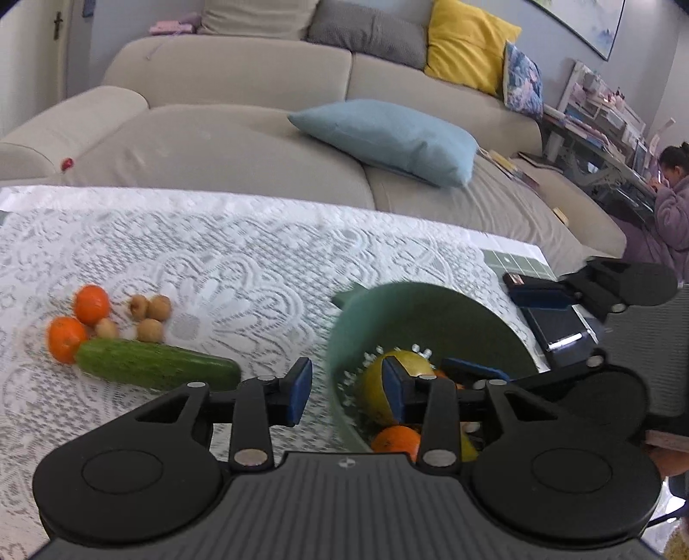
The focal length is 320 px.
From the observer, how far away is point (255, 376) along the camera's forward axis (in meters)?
0.279

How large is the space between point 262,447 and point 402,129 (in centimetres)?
74.0

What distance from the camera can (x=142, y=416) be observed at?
7.1 cm

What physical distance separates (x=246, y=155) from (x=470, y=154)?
0.534 m

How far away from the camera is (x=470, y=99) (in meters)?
1.109

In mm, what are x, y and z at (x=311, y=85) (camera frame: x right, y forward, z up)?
(-123, 998, 736)

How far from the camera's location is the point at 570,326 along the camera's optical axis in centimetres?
43.0

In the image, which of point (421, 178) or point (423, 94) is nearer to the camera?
point (421, 178)

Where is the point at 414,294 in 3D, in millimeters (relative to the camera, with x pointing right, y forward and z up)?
(65, 301, -6)

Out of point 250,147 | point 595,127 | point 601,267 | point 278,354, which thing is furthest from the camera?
point 595,127

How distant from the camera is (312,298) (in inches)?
14.60

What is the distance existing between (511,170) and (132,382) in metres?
1.210

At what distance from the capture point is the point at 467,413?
9.1cm

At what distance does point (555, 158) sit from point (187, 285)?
67.36 inches

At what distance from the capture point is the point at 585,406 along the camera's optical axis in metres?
0.100

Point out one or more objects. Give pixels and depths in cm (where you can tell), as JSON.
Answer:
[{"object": "cucumber", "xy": [154, 364], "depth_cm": 22.2}, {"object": "blue pillow", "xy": [387, 138], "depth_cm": 66.5}, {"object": "person", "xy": [675, 193]}, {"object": "beige sofa", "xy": [241, 147], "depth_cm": 63.0}]

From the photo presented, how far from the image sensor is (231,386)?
0.797 ft

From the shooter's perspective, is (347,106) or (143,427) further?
(347,106)
